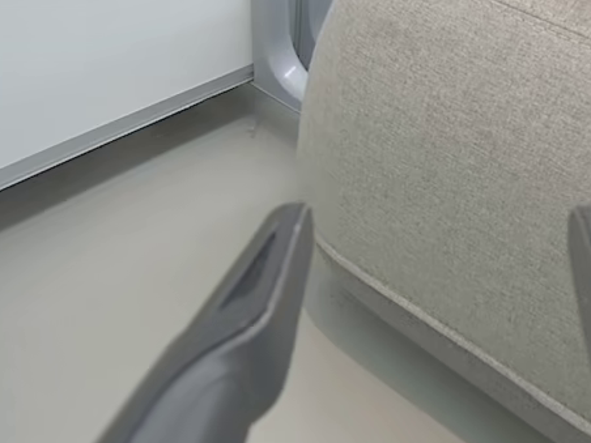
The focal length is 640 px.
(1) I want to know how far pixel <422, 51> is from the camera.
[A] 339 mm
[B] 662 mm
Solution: [A] 339 mm
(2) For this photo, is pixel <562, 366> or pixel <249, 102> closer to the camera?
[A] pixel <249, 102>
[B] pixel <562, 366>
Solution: [B] pixel <562, 366>
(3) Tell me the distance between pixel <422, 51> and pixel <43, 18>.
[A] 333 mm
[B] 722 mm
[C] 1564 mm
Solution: [A] 333 mm
